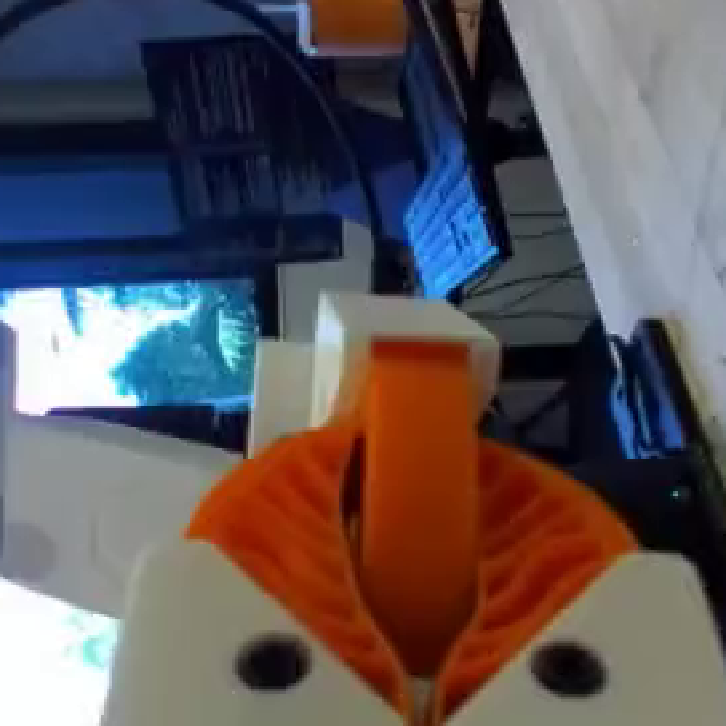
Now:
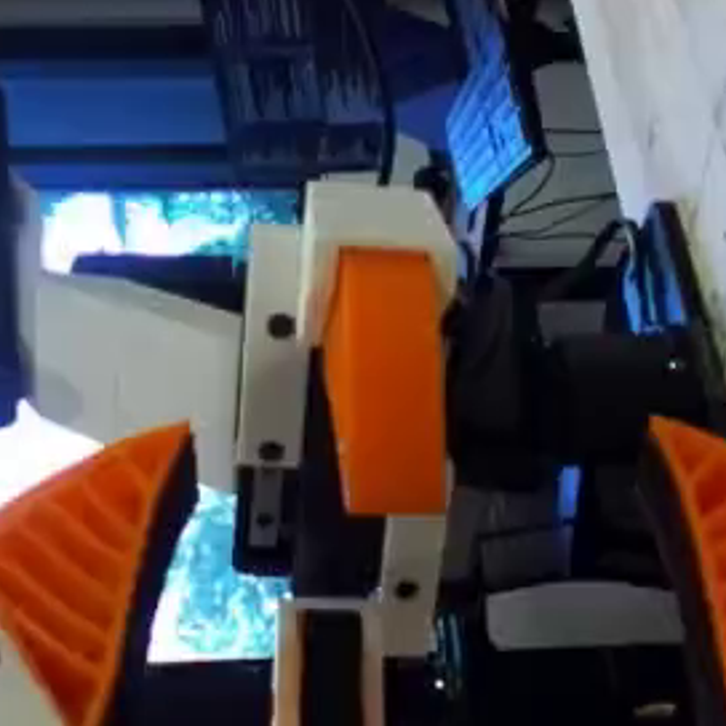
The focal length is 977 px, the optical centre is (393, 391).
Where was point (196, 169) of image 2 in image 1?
[150, 260]
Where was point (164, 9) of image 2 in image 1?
[115, 104]
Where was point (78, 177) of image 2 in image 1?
[28, 272]
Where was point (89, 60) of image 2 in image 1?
[39, 155]
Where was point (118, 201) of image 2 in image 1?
[70, 291]
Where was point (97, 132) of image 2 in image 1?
[48, 226]
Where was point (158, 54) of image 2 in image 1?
[109, 148]
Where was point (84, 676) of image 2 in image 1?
on the gripper
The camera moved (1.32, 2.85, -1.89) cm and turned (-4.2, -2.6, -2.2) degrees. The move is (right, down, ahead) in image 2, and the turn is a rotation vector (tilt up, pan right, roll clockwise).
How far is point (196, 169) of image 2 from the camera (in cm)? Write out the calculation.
Same point in image 1: (150, 260)
Lens distortion: small
With the camera's turn undone = (150, 260) rotated by (4.2, 2.6, 2.2) degrees = (200, 179)
Disparity in y = 179 - 169 = 10 px
Pixels from centre = 179 - 391 = -212 px
Depth = (focal length * move down - pixels from centre * move ahead) / disparity = (977 * 2.85 - (-212) * (-1.89)) / 10 = (2784.45 - 400.68) / 10 = 2383.77 / 10 = 238.4 cm
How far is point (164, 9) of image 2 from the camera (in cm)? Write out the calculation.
Same point in image 1: (115, 104)
Lens distortion: small
With the camera's turn undone = (115, 104) rotated by (4.2, 2.6, 2.2) degrees = (169, 18)
Disparity in y = 18 - 9 = 9 px, too small to triangulate
Depth ~ 218.6 cm
